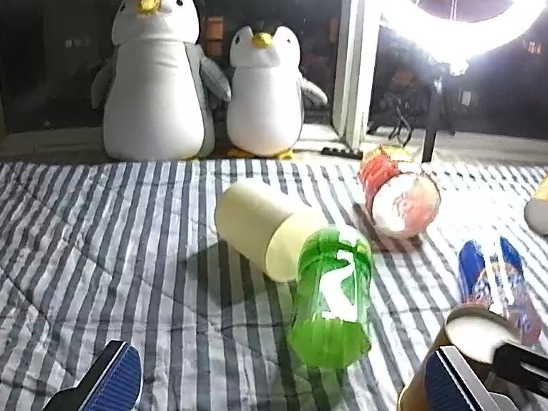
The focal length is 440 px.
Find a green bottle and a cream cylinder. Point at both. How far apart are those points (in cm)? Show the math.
Green bottle: pixel (334, 267), depth ≈ 35.3 cm
Cream cylinder: pixel (263, 221), depth ≈ 40.1 cm
Offset across the image ≈ 7.0 cm
Depth offset = 40.1 − 35.3 = 4.8 cm
Total distance = √(offset across the image² + depth offset²) = √(7.0² + 4.8²) = 8.5 cm
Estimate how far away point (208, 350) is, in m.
0.34
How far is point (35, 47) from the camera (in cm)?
67.1
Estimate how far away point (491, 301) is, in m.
0.33
